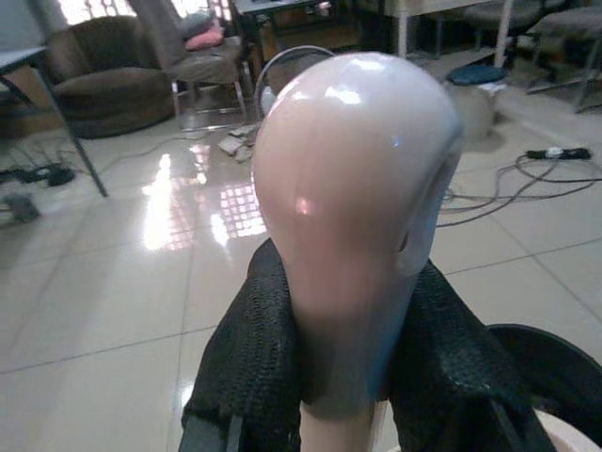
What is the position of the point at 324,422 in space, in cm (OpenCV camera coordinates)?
(0.4, 4.1, 8.1)

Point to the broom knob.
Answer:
[353, 198]

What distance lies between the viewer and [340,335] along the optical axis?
0.202 feet

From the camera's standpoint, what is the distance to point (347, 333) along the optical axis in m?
0.061

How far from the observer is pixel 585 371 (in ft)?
1.859

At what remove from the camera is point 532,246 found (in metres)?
1.070

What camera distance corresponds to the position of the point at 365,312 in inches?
2.31

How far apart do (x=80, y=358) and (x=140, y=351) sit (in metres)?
0.162

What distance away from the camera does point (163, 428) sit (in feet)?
2.681

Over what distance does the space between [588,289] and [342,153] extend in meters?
1.125

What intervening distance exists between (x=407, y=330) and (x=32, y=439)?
3.562 feet

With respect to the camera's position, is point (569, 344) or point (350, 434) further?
point (569, 344)

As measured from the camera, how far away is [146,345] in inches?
39.03

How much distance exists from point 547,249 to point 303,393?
3.907ft

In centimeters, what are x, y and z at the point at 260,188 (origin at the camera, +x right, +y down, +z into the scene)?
(-0.7, -0.6, 6.2)

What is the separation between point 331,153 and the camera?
62 millimetres

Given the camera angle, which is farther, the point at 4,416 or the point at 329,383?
the point at 4,416
